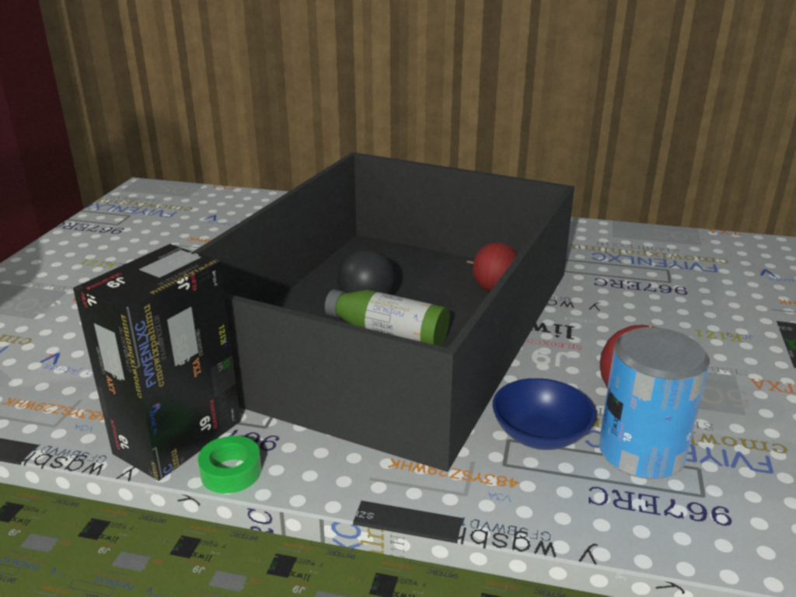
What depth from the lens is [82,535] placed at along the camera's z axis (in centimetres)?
182.7

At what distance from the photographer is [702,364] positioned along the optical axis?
60.0cm

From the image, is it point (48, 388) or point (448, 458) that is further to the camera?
point (48, 388)

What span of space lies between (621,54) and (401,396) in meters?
2.651

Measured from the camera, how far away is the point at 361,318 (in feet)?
2.683

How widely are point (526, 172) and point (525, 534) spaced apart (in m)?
2.725

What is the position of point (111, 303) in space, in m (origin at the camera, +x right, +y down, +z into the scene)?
(-0.213, 0.004, 0.567)

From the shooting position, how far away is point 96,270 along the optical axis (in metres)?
0.979

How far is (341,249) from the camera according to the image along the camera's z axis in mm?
1026

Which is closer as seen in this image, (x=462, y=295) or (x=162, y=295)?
(x=162, y=295)

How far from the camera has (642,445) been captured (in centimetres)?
62.5

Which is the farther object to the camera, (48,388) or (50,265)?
(50,265)

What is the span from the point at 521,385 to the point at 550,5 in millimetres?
2489

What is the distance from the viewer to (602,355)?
0.728m

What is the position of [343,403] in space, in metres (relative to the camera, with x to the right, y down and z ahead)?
(-0.048, 0.092, 0.668)

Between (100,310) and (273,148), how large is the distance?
2.730 meters

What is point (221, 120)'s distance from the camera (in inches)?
124.88
